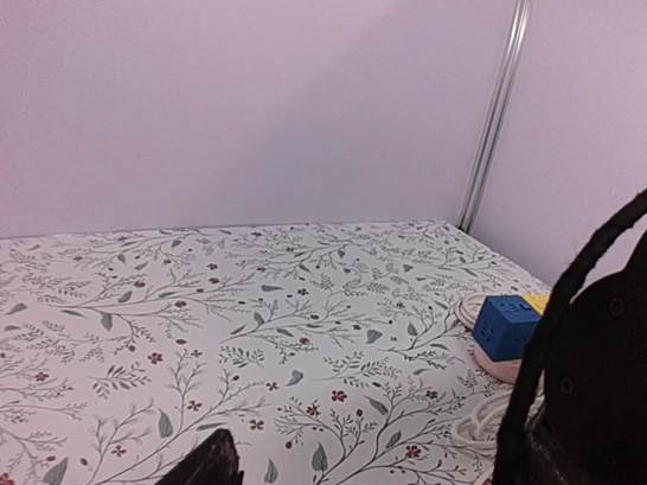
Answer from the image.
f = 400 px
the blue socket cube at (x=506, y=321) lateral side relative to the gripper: Right.
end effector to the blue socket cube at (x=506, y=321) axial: 30.0 cm.
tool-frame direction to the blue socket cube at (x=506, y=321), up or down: Down.
